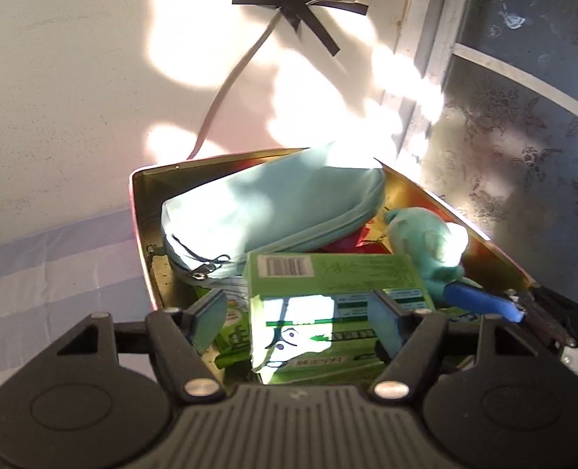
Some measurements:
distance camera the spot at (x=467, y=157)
About 520 mm.
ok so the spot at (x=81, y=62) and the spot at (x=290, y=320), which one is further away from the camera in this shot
The spot at (x=81, y=62).
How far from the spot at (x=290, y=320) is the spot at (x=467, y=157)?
About 509 mm.
